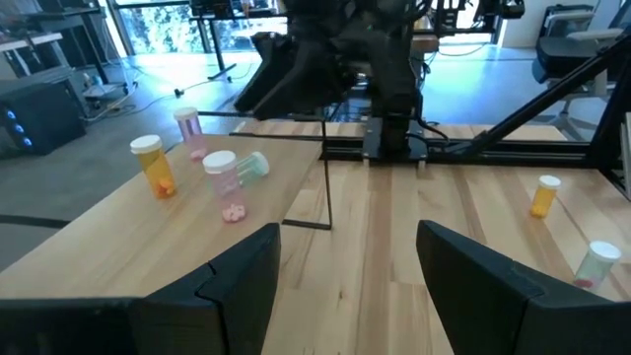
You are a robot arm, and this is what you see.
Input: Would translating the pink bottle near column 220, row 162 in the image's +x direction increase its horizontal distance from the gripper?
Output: no
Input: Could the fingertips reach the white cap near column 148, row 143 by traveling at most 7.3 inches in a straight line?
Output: no
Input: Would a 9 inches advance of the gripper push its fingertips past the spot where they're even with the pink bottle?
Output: yes
